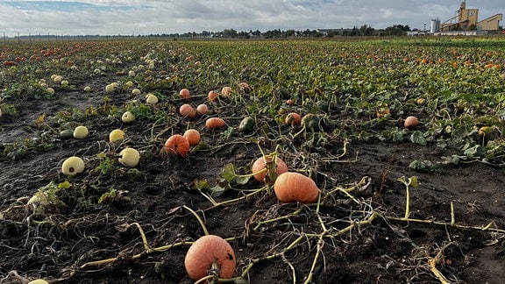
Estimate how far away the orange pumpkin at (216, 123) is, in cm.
600.4
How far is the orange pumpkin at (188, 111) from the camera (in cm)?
665.6
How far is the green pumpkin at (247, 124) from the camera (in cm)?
569.9
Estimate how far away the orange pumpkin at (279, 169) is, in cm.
363.5
